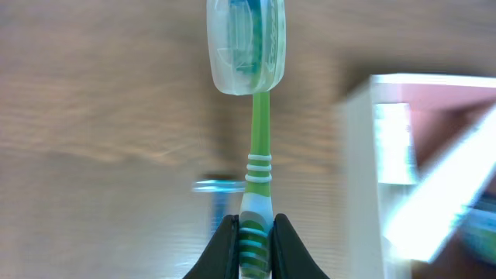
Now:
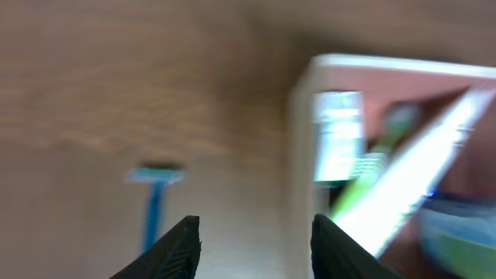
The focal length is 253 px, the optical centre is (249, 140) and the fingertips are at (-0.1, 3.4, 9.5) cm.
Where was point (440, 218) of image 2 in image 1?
[481, 215]
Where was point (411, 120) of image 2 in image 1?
[448, 127]
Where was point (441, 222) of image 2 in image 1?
[482, 218]
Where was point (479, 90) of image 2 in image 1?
out of view
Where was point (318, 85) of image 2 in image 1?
[376, 98]
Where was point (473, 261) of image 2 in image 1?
out of view
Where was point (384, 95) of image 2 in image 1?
[426, 106]
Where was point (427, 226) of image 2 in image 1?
[471, 224]
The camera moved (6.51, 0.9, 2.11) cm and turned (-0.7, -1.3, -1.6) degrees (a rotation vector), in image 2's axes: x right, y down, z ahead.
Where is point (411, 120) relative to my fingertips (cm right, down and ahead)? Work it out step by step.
Match in image 1: (448, 127)
Lens distortion: small
With the camera's turn undone = (448, 127) rotated by (0.7, 1.3, 1.6) degrees = (458, 129)
Parallax in x = 458 - 411 = 47 px
Pixels from centre = 458 - 249 = 209 px
Depth = (focal length · move right - pixels from centre · move ahead) / parallax = (253 · 6.51 - 209 · 2.11) / 47 = (1647.03 - 440.99) / 47 = 1206.04 / 47 = 25.7 cm
Right of the camera = (x - centre x) · depth / focal length = (411 - 249) · 25.7 / 253 = 16.5 cm
Down from the camera = (y - centre y) · depth / focal length = (120 - 140) · 25.7 / 253 = -2.0 cm
From the fingertips = (right, down, depth) - fingertips = (16.5, -2.0, 25.7) - (-0.1, 3.4, 9.5) = (16.6, -5.4, 16.2) cm
Between the fingers? no
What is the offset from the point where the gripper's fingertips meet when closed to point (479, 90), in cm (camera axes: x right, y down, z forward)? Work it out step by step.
Match in image 1: out of view, so can't triangulate
Estimated depth ≈ 21.3 cm
Right of the camera ≈ 19.6 cm
Down from the camera ≈ -4.3 cm
From the fingertips = (right, down, depth) - fingertips = (19.6, -4.3, 21.3) - (-0.1, 3.4, 9.5) = (19.7, -7.7, 11.8) cm
Between the fingers? no
